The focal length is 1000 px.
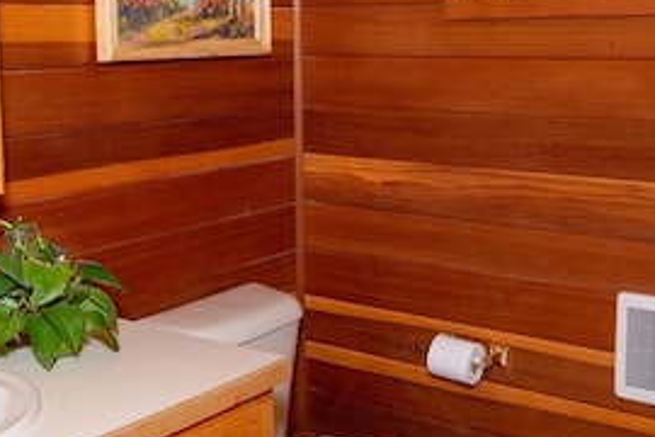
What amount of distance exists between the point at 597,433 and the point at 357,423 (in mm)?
662

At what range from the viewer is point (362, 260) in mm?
2784

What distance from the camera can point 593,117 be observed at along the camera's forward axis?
239 centimetres

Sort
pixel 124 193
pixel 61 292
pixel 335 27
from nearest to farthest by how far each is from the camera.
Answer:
pixel 61 292, pixel 124 193, pixel 335 27

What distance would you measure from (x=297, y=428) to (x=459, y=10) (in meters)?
1.26

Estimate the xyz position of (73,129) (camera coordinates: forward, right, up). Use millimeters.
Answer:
(2131, -555, 193)

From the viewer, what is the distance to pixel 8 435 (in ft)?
4.70

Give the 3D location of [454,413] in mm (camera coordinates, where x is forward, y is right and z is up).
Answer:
(2706, 323, -505)

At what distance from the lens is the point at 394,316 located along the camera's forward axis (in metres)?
2.75

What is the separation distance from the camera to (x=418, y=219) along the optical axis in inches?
105

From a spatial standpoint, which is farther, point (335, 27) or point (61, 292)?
point (335, 27)

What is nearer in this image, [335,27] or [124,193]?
[124,193]

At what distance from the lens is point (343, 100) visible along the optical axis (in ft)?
9.03

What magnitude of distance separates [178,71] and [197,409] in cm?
100

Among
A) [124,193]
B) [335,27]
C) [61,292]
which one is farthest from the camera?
[335,27]

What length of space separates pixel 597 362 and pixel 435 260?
1.50 feet

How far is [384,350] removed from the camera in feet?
9.15

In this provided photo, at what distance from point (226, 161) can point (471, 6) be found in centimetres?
72

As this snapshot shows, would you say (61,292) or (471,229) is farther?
(471,229)

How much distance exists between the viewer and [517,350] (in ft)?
8.47

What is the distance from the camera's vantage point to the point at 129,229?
2.30 m

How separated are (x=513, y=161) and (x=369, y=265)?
503 millimetres

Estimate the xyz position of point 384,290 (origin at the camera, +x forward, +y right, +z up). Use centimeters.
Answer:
(276, 15, -19)
